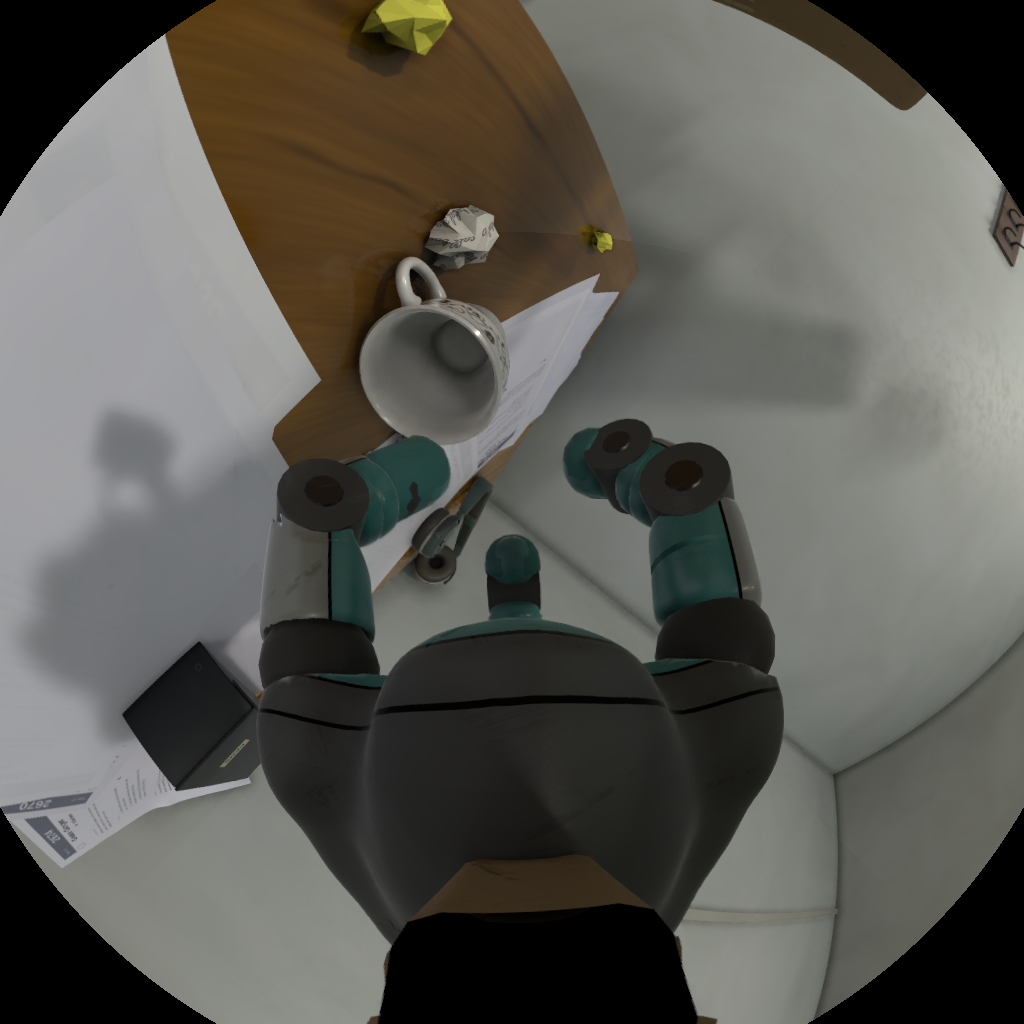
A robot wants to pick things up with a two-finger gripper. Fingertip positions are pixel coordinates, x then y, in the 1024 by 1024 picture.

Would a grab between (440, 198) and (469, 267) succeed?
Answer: Yes

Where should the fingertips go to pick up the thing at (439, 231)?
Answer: [[442, 190], [469, 271]]

